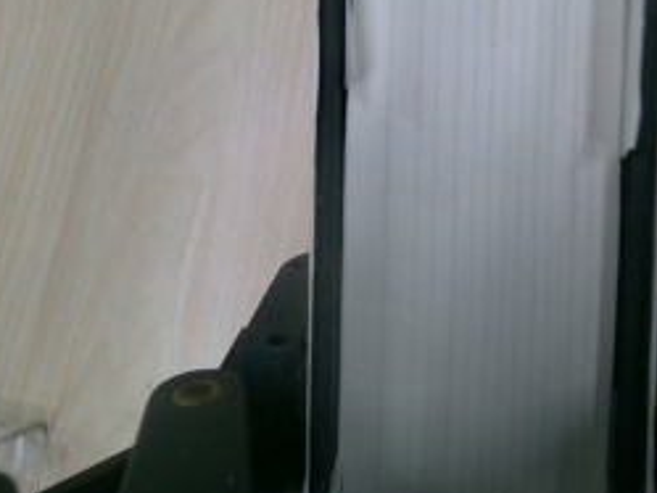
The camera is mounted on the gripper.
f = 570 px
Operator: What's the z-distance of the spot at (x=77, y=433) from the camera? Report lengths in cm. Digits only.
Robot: 28.1
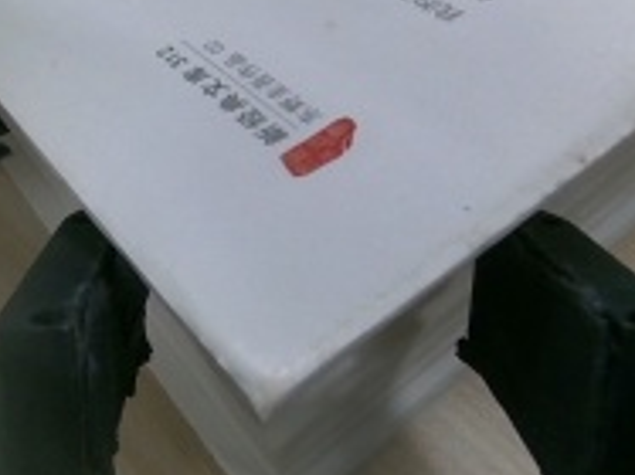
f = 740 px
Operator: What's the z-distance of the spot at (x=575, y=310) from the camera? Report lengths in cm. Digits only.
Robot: 7.5
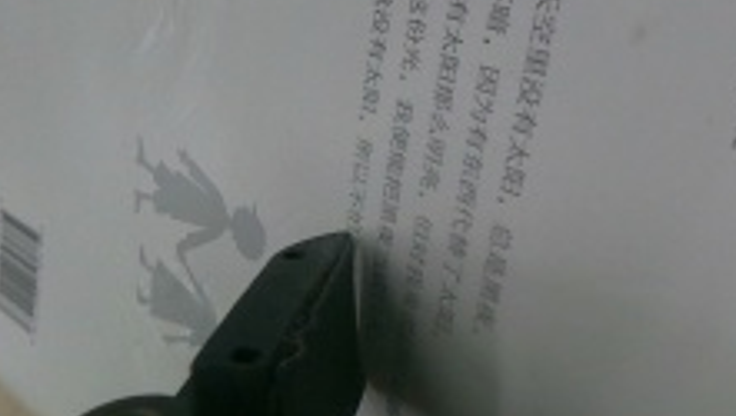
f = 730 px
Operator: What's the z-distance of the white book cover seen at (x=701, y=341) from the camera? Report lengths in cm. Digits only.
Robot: 7.4
